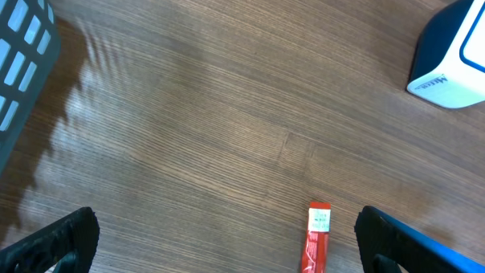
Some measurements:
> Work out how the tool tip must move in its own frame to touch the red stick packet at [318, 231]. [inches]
Go 4.2in to the right, 6.7in down and 5.9in forward.
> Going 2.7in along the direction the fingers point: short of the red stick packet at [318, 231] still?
Yes.
